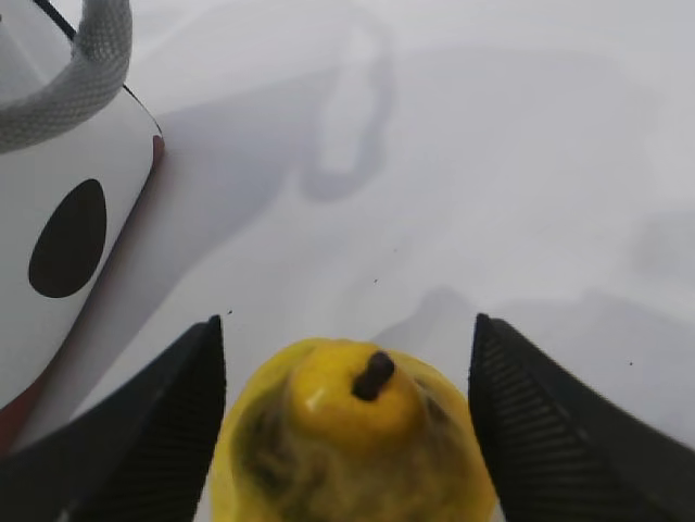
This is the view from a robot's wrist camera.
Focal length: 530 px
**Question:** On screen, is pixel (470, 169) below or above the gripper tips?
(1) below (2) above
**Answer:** 2

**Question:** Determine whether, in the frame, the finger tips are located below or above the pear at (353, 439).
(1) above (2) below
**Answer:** 1

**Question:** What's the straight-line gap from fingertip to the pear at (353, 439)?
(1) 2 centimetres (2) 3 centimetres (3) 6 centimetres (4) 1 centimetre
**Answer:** 2

